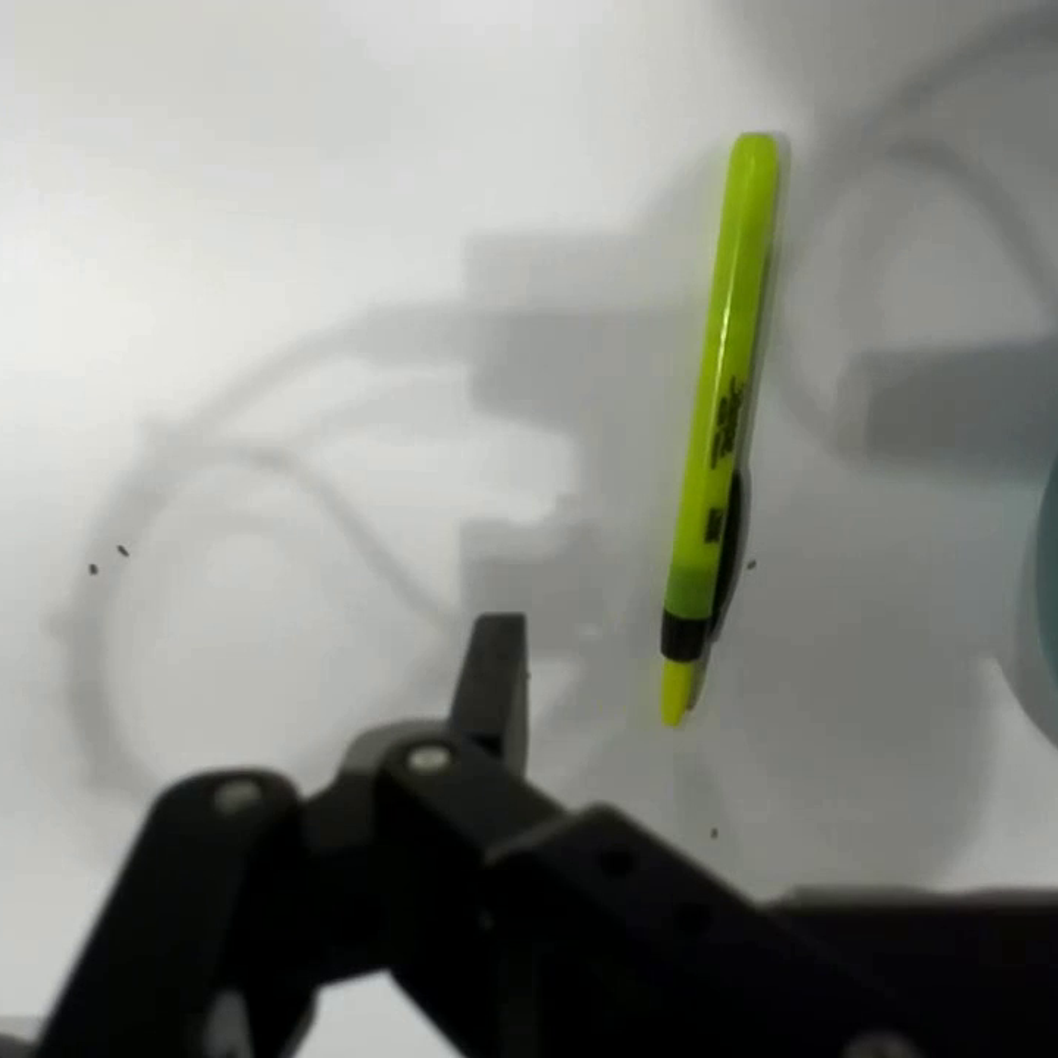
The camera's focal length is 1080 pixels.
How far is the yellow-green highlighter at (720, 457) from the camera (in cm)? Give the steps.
Physical span: about 15.3 cm
Opposite edges: (682, 720), (767, 134)
Apparent span = sqrt((767 - 682)^2 + (720 - 134)^2) = 592 px
Distance = focal length * physical span / apparent span = 1080 * 15.3 / 592 = 27.9 cm
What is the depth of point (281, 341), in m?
0.271
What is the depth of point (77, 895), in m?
0.322
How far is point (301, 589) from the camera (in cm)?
29.2
